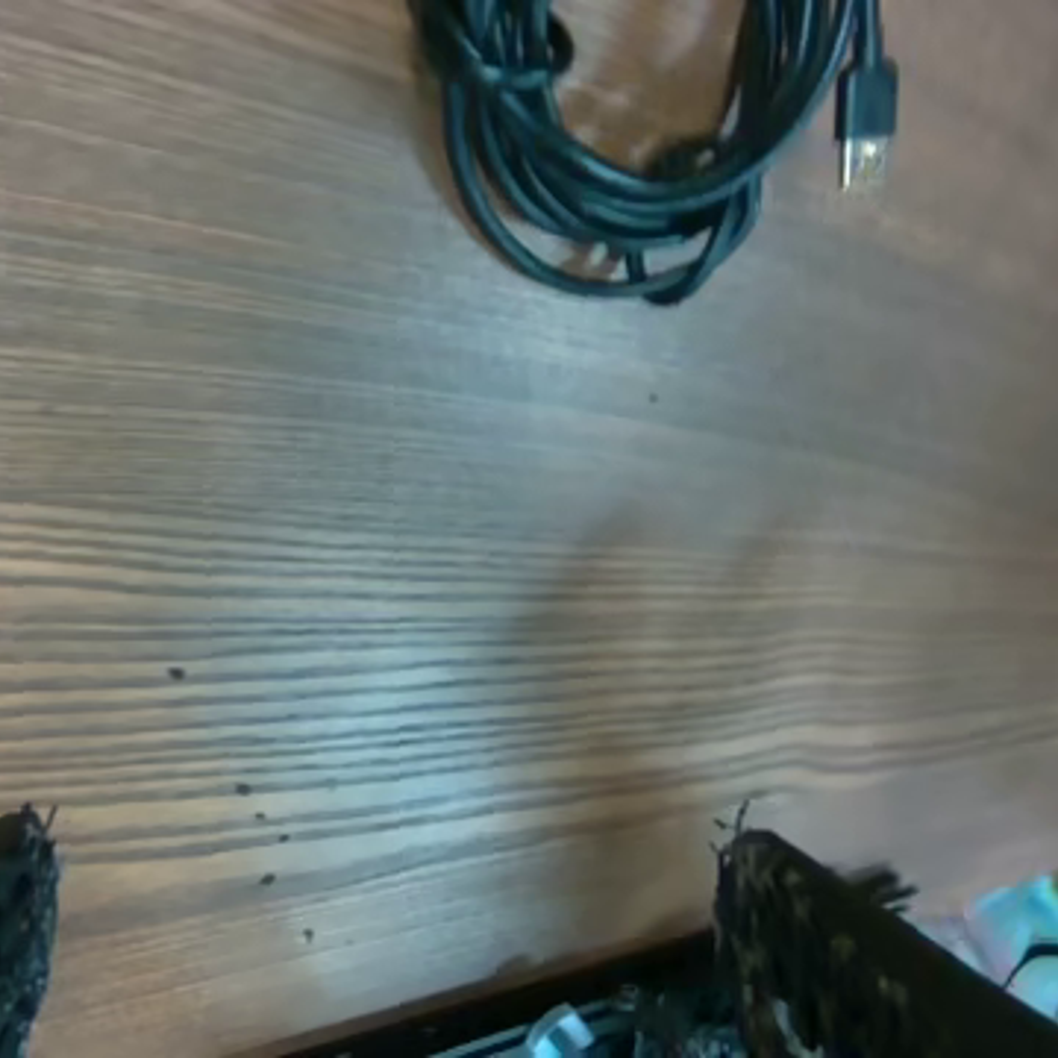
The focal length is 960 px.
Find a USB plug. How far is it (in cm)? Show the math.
Position in the image: (865, 86)
Edge pixels: (868, 63), (868, 186)
Size in the image = 186 − 63 = 123 px
Real size ≈ 3.2 cm
Depth = focal length × real size ÷ size in the image = 960 × 3.2 ÷ 123 = 25.0 cm
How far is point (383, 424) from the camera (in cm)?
27.8
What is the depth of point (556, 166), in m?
0.236
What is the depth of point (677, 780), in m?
0.434
